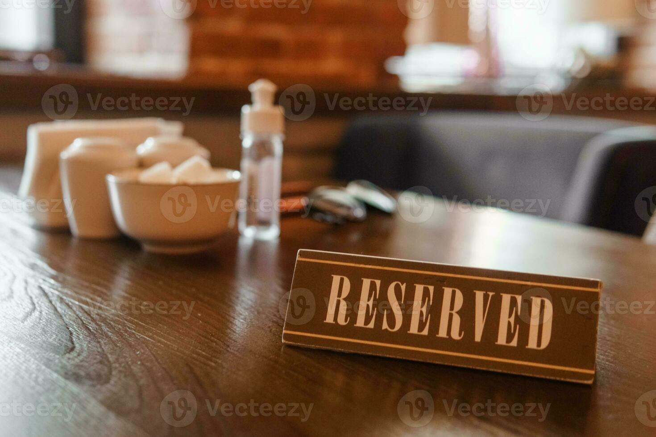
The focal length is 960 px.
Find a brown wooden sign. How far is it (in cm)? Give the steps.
Pixel: (445, 315)
Opposite edges: (290, 297), (595, 333)
Apparent size = sqrt((595 - 290)^2 + (333 - 297)^2) = 307 px
Actual size: about 16.0 cm
Distance = focal length * actual size / apparent size = 960 * 16.0 / 307 = 50.0 cm
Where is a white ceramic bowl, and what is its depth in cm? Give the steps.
Pixel: (173, 210)
Opposite edges: (111, 209), (234, 212)
Apparent size = sqrt((234 - 111)^2 + (212 - 209)^2) = 123 px
Actual size: about 8.5 cm
Distance = focal length * actual size / apparent size = 960 * 8.5 / 123 = 66.3 cm
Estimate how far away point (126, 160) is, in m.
0.704
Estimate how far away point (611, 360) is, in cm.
51.0
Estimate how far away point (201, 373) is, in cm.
47.6
